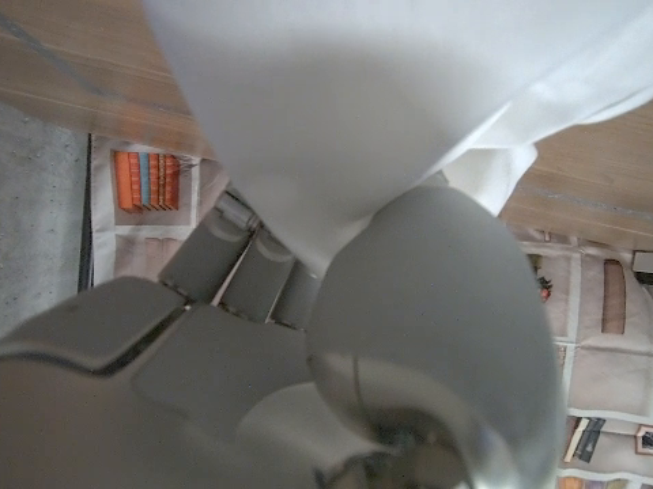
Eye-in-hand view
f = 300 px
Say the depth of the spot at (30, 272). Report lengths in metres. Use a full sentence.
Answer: Measured from the camera, the spot at (30, 272) is 0.565 metres away.
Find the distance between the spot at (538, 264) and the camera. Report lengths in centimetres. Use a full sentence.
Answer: In this image, the depth of the spot at (538, 264) is roughly 69.7 centimetres.
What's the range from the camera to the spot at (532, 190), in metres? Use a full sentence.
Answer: In this image, the depth of the spot at (532, 190) is roughly 0.416 metres.
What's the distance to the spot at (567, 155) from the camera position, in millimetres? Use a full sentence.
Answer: The z-distance from the camera to the spot at (567, 155) is 288 millimetres.
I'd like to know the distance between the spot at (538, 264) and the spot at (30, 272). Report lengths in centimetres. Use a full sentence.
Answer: A straight line from the spot at (538, 264) to the spot at (30, 272) would be 105.3 centimetres long.
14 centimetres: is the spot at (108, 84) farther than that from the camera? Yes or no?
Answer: Yes.
